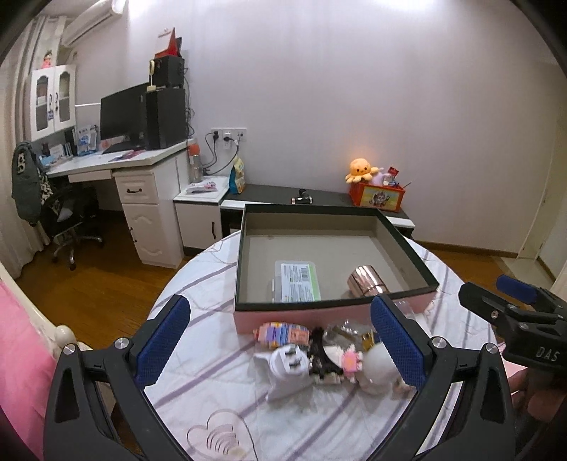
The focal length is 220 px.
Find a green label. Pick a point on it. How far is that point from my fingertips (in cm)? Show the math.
Where the fingertips would meet: pixel (277, 290), depth ≈ 13.1 cm
Green label: pixel (297, 281), depth ≈ 28.0 cm
Forward = object depth − fingertip depth = 28.0 − 13.1 = 14.9 cm
Right of the fingertips ≈ 2.5 cm
Down from the fingertips ≈ 2.8 cm
Straight-line distance = √(forward² + right² + down²) = √(14.9² + 2.5² + 2.8²) = 15.4 cm
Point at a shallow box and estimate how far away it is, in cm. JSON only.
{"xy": [333, 309], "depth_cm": 23.1}
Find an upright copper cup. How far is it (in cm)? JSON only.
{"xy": [365, 282], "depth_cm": 27.4}
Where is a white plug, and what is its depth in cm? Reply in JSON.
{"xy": [287, 362], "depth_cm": 17.1}
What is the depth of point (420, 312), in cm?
27.0
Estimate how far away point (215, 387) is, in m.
0.18
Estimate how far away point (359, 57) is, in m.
0.97
